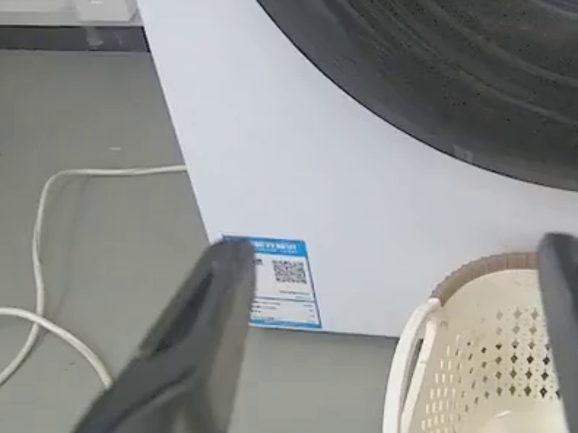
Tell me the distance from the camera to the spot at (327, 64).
41.7 centimetres
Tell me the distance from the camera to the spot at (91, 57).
120.6 centimetres
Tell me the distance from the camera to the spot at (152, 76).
113.2 centimetres
